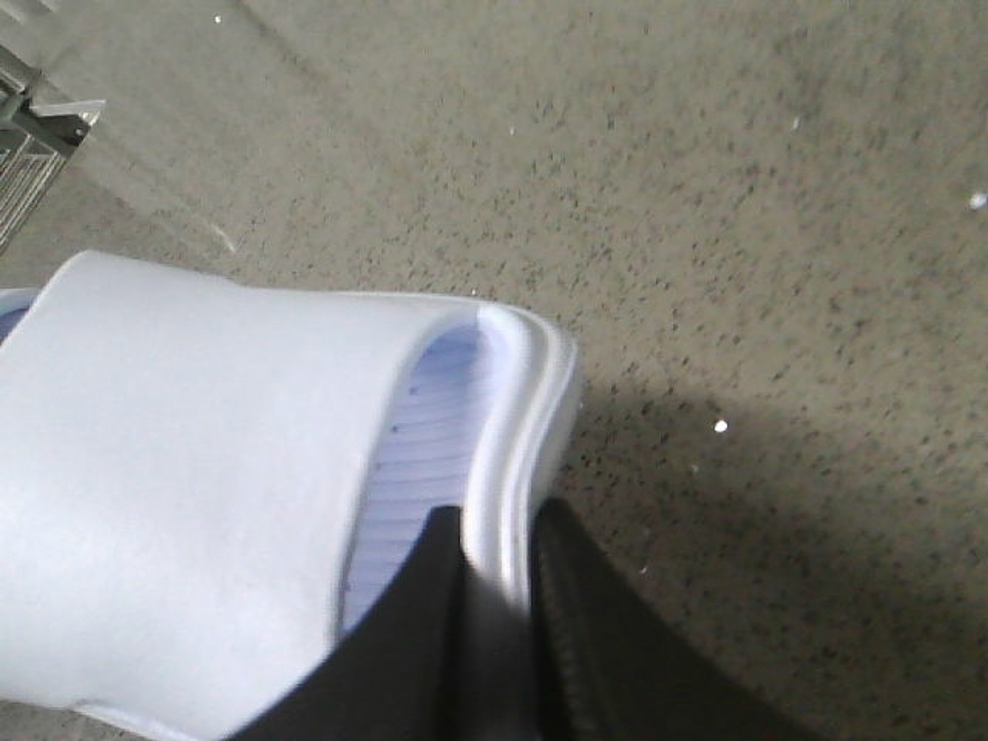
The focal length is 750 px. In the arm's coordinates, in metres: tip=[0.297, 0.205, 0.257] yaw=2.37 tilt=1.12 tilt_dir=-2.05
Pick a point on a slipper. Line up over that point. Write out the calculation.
Slipper: at (232, 456)
Going straight down, the gripper lands at: (751, 725)
Offset right in the image ≈ -0.043 m
Offset up in the image ≈ 0.023 m
Image right, in the arm's axes = (cos(yaw), sin(yaw)) = (cos(2.37), sin(2.37)) = (-0.717, 0.697)
Image up, in the arm's axes = (-sin(yaw), cos(yaw)) = (-0.697, -0.717)
Move = offset right × image right + offset up × image up = -0.043 × (-0.717, 0.697) + 0.023 × (-0.697, -0.717) = (0.015, -0.046) m
Goal = tip + move = (0.297, 0.205) + (0.015, -0.046) = (0.312, 0.159) m
Length of the move = √(0.015² + (-0.046)²) = 0.048 m
Lined up already (within 0.02 m)? 0.048 ≥ 0.02, so no
